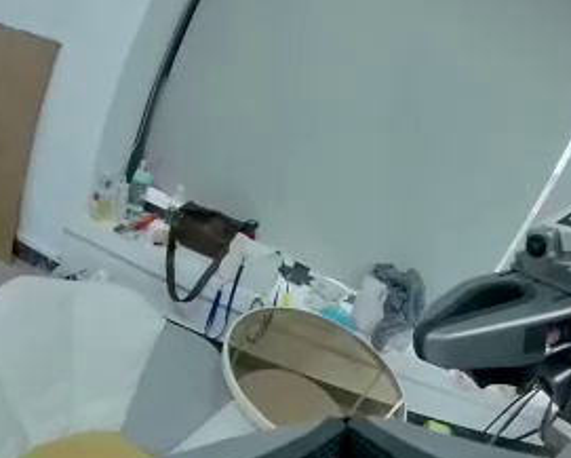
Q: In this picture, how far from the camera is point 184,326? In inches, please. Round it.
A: 53 in
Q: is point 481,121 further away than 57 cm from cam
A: Yes
